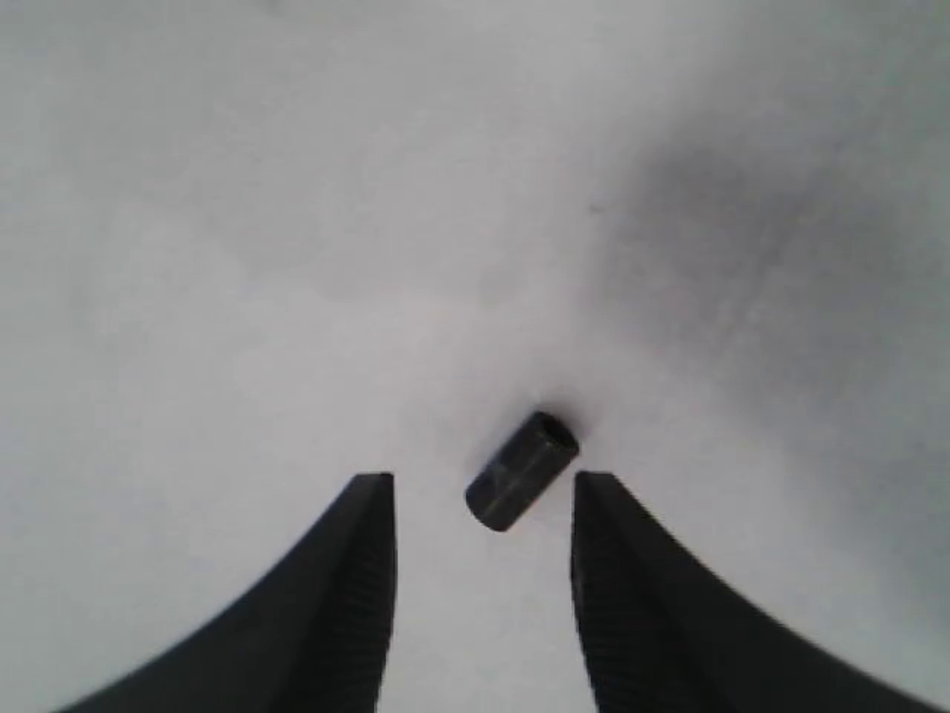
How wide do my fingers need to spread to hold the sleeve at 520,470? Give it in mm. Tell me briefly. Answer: Edge to edge, the sleeve at 520,470 spans 18 mm.
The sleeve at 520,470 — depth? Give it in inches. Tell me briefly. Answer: From where the picture was taken, the sleeve at 520,470 is about 8.4 in away.
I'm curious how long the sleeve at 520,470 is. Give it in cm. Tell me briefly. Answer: From one end to the other, the sleeve at 520,470 is roughly 3.9 cm.
